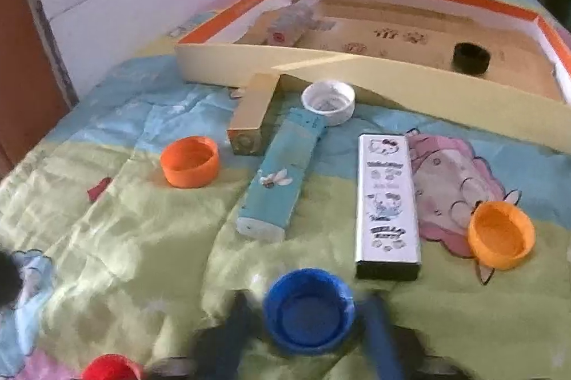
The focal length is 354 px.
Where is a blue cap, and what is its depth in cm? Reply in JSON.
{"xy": [309, 317], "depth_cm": 12.3}
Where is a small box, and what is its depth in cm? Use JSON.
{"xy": [288, 26], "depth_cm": 26.0}
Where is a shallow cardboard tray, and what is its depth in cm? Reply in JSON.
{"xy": [534, 120], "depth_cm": 17.5}
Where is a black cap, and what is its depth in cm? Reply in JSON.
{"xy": [471, 57], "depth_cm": 24.3}
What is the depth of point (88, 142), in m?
0.205
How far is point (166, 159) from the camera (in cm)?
17.2
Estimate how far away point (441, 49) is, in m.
0.257
